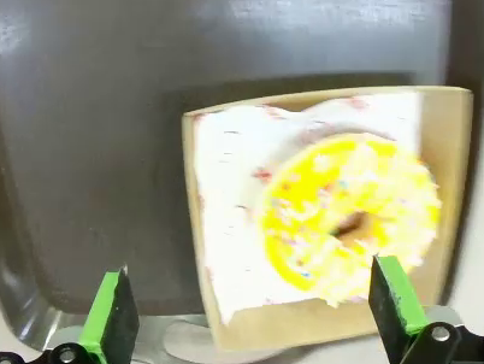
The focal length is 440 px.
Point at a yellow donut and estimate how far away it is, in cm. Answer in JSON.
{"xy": [354, 198], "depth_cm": 20.0}
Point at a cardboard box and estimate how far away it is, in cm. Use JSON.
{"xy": [275, 327], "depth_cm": 24.1}
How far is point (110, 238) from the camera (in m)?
0.242
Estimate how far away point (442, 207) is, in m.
0.216
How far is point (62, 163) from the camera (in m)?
0.225
